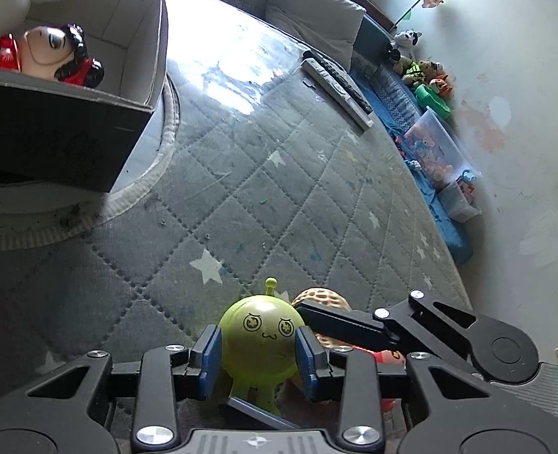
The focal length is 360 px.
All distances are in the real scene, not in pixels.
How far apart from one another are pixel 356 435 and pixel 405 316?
0.125 metres

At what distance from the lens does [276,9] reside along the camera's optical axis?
166.7 cm

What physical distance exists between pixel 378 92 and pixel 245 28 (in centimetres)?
186.8

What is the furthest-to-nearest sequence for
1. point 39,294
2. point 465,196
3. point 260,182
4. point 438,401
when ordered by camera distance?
1. point 465,196
2. point 260,182
3. point 39,294
4. point 438,401

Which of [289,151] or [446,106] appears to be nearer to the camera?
[289,151]

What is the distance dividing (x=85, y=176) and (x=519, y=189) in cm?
207.5

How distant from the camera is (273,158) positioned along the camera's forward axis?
0.334 metres

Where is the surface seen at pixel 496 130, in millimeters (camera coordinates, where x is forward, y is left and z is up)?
(1759, -1296, 584)

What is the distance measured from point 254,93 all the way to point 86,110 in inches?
10.70

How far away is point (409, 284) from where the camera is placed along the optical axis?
1.253 ft

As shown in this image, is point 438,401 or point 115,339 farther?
point 115,339

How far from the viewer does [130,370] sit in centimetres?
8.8

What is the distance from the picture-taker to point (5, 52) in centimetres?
14.0

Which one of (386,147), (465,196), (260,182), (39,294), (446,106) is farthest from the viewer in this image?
(446,106)

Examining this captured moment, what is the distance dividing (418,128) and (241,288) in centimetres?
188.8

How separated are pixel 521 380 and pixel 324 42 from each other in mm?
1992

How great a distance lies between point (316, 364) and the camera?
0.341ft

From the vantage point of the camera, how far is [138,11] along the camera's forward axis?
258mm

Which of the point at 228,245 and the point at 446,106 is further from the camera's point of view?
the point at 446,106

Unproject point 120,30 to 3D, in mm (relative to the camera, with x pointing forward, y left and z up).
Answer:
(268, 143, 186)

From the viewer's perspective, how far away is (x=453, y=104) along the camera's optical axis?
198.5 centimetres

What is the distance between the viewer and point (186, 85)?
31.2 cm

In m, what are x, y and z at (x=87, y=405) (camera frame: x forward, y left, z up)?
(0.062, 0.042, -0.039)
